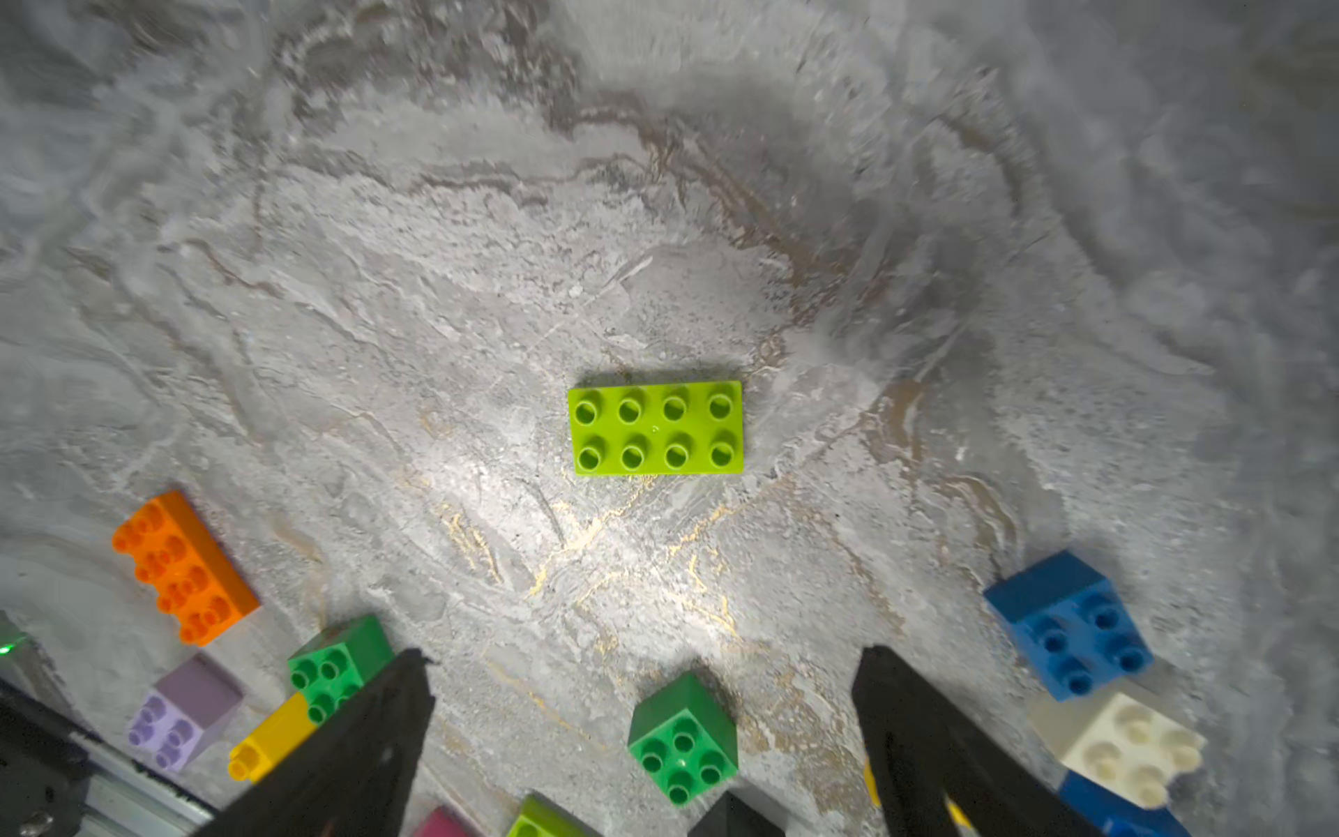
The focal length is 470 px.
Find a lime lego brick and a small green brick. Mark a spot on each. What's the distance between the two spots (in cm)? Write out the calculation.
Lime lego brick: pixel (667, 428), depth ~ 17.1 cm
Small green brick: pixel (681, 736), depth ~ 18.2 cm
Offset across the image ~ 11.3 cm
Depth offset = 18.2 - 17.1 = 1.1 cm
Straight-line distance = sqrt(offset across the image**2 + depth offset**2) = sqrt(11.3**2 + 1.1**2) = 11.4 cm
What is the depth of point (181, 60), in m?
0.180
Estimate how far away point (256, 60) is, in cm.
17.6
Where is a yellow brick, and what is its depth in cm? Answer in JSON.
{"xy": [286, 727], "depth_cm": 20.4}
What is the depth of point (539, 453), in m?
0.190
